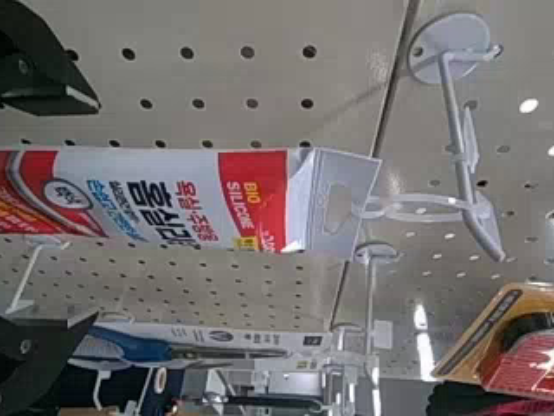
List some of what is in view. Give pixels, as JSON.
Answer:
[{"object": "hook", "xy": [414, 212]}]

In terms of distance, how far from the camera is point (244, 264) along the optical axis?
0.335 m

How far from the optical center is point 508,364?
0.243 meters

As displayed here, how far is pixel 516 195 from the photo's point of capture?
0.796 ft

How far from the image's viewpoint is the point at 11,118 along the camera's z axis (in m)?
0.214

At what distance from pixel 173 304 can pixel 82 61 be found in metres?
0.295

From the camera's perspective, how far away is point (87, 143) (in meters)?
0.228

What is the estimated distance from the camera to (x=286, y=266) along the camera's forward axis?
0.332 meters

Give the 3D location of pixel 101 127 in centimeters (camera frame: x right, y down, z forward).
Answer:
(-10.3, -4.7, 21.6)

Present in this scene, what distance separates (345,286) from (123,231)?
0.889 ft

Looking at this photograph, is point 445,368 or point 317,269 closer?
point 445,368

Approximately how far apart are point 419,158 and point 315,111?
0.231ft

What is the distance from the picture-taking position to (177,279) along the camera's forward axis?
367 millimetres

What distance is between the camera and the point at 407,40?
0.549 ft

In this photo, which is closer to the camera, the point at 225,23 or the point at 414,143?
the point at 225,23

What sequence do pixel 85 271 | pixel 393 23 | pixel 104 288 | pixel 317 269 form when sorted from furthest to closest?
pixel 104 288 → pixel 85 271 → pixel 317 269 → pixel 393 23

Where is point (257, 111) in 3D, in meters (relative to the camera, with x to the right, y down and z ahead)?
(-0.011, -0.052, 0.202)

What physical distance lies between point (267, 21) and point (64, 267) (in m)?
0.317
